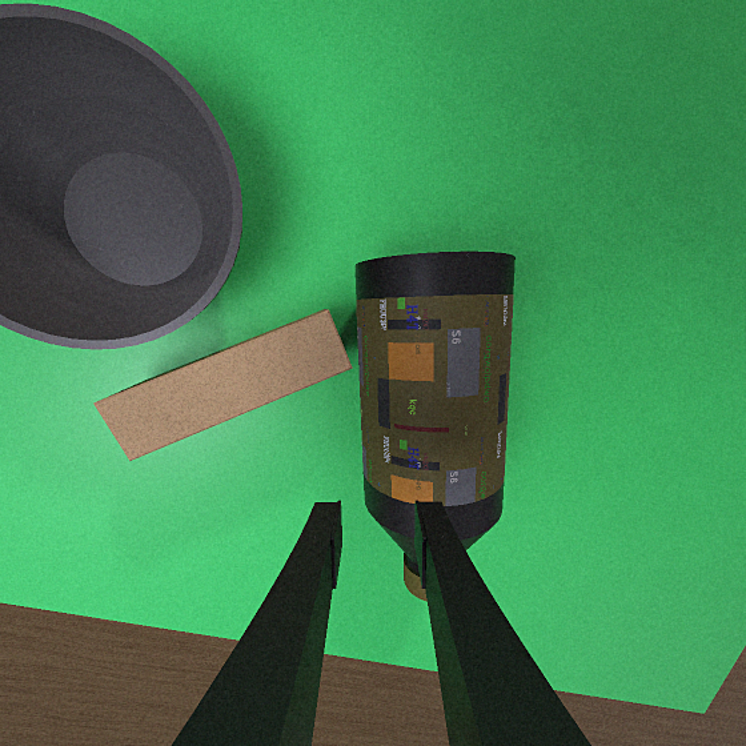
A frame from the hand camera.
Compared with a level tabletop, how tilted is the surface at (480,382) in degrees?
13

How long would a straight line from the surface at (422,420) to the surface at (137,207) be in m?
0.160

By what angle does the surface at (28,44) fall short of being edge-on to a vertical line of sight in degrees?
18

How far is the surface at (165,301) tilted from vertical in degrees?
35

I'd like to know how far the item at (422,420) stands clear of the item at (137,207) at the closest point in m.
0.046

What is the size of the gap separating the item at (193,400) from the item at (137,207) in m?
0.014

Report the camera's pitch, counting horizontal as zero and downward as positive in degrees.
75

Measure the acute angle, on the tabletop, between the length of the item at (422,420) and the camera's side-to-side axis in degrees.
88

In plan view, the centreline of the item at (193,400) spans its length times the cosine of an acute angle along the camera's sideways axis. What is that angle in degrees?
21

